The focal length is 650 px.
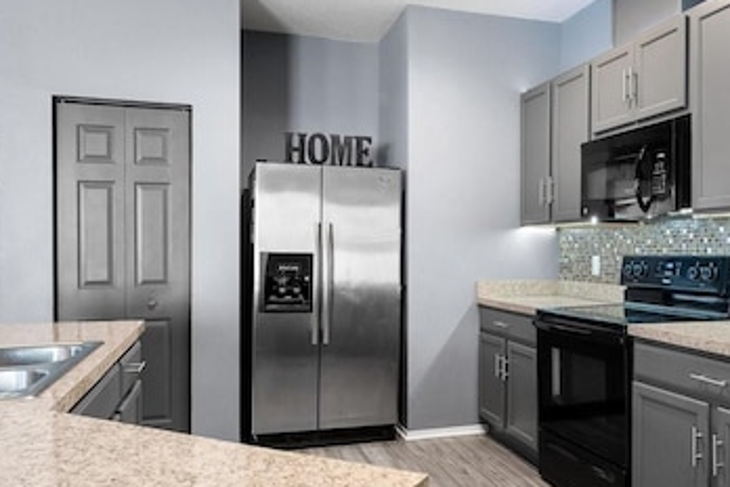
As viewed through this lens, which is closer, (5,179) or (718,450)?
(718,450)

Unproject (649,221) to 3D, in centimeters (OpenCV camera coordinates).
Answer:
(155, -12, 341)

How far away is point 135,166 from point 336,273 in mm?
1287

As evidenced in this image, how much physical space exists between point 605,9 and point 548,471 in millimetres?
2698

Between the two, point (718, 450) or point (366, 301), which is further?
point (366, 301)

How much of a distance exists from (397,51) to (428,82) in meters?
0.39

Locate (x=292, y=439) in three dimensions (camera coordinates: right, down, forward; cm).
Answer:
(-44, 123, 417)

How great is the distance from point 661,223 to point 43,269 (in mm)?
3298

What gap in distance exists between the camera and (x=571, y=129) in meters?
3.65

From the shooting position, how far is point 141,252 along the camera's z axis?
377 cm

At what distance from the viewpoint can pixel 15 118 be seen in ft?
11.9

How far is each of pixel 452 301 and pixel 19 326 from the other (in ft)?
7.93

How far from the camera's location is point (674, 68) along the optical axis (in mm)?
2740

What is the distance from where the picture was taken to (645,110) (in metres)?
2.94

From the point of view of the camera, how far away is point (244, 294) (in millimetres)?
4172

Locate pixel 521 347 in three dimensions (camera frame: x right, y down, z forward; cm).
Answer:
(89, 59, 362)

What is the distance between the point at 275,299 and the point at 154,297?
670 millimetres

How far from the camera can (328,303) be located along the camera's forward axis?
3.97 metres

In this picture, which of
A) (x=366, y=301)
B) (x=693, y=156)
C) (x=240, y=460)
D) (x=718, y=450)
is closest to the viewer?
(x=240, y=460)

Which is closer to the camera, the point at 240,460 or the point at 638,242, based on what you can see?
the point at 240,460

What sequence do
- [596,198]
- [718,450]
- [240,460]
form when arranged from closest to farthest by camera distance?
[240,460], [718,450], [596,198]

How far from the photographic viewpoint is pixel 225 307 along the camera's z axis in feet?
12.6

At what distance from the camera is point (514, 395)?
368cm
